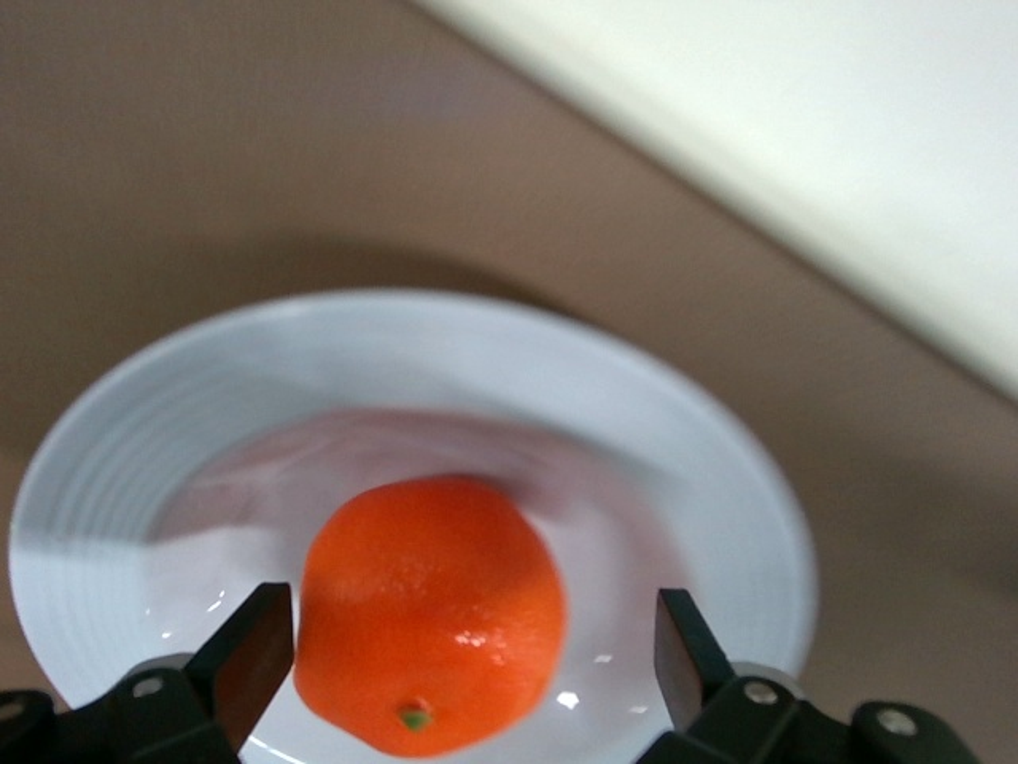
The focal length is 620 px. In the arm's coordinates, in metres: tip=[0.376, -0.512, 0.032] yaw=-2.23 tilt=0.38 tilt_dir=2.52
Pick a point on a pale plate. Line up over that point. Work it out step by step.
Pale plate: at (477, 343)
Where the gripper would land: (475, 622)
Error right in the image ≈ 0.003 m
Error up in the image ≈ 0.074 m
Image right, in the arm's axes = (cos(yaw), sin(yaw)) = (cos(-2.23), sin(-2.23)) = (-0.612, -0.790)
Image up, in the arm's axes = (-sin(yaw), cos(yaw)) = (0.790, -0.612)
Move = error right · image right + error up · image up = 0.003 · (-0.612, -0.790) + 0.074 · (0.790, -0.612) = (0.057, -0.048) m
Target = tip + move = (0.376, -0.512) + (0.057, -0.048) = (0.433, -0.560) m
Distance to move = √(0.057² + (-0.048)²) = 0.075 m
Lined up before the move (within 0.02 m)? 0.075 ≥ 0.02, so no
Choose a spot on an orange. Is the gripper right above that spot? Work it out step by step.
Orange: at (431, 613)
Where the gripper would land: (475, 622)
Error right in the image ≈ -0.009 m
Error up in the image ≈ 0.022 m
Image right, in the arm's axes = (cos(yaw), sin(yaw)) = (cos(-2.23), sin(-2.23)) = (-0.612, -0.790)
Image up, in the arm's axes = (-sin(yaw), cos(yaw)) = (0.790, -0.612)
Move = error right · image right + error up · image up = -0.009 · (-0.612, -0.790) + 0.022 · (0.790, -0.612) = (0.023, -0.006) m
Target = tip + move = (0.376, -0.512) + (0.023, -0.006) = (0.399, -0.518) m
Distance to move = √(0.023² + (-0.006)²) = 0.024 m
Lined up (within 0.02 m)? 0.024 ≥ 0.02, so no
